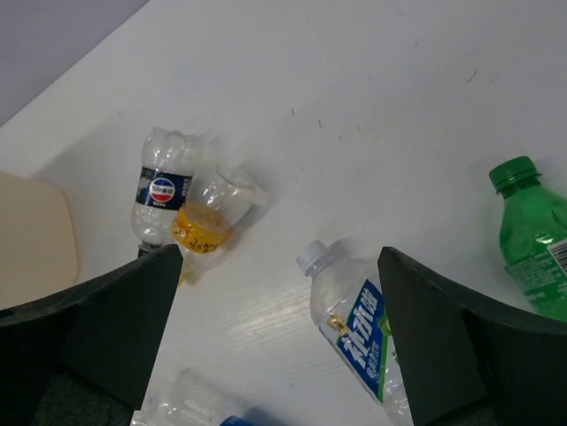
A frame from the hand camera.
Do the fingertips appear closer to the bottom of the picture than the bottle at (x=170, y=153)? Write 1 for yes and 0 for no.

1

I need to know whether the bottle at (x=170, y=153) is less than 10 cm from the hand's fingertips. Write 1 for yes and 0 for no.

0

